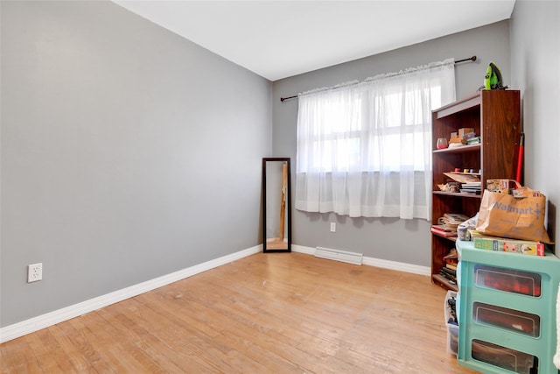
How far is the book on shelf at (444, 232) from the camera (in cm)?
231.6
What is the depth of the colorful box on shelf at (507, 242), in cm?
131.4
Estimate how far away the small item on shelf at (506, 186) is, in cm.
170.8
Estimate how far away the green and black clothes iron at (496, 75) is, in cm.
188.9
